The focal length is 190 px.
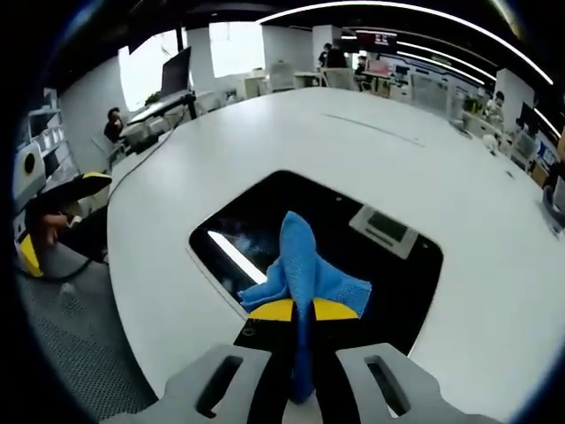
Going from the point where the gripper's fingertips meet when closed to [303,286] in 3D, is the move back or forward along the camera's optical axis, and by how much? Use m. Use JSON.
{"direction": "back", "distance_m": 0.023}

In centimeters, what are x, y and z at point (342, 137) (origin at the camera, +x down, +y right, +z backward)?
(-15.7, 9.8, -34.0)

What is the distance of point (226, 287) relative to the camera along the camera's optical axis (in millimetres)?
136

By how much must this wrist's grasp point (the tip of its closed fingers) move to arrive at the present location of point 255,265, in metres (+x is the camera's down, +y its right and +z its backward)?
(-0.014, -0.043, -0.023)

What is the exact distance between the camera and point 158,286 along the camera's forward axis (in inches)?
5.43

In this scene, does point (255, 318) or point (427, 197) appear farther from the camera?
point (427, 197)

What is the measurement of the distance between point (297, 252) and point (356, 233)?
0.08 meters

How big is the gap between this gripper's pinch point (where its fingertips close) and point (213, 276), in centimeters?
8.3

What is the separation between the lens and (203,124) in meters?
0.49

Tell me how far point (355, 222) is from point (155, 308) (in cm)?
21.3

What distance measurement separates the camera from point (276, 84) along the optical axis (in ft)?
9.40

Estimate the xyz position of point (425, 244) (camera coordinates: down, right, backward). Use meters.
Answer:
(0.028, 0.132, -0.152)

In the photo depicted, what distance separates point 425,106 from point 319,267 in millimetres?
1812

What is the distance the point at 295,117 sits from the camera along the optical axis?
1.483 feet

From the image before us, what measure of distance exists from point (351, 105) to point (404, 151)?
0.39 m

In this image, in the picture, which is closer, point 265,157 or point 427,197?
point 427,197

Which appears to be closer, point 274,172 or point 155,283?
point 155,283

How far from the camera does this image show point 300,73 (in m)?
2.85

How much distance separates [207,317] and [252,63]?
581.5cm

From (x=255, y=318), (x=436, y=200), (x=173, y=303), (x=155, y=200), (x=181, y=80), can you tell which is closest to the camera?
(x=255, y=318)

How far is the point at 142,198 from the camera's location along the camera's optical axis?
0.24 meters

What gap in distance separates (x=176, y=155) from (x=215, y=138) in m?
0.10

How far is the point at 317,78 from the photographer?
3247 millimetres

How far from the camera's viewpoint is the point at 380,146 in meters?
0.31

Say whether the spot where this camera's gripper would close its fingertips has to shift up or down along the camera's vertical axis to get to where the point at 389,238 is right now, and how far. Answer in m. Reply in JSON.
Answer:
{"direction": "up", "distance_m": 0.034}

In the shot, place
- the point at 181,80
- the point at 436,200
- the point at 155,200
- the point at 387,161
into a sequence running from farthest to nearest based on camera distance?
1. the point at 181,80
2. the point at 387,161
3. the point at 155,200
4. the point at 436,200

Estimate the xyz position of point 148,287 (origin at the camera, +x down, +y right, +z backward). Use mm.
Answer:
(72, -147, -136)
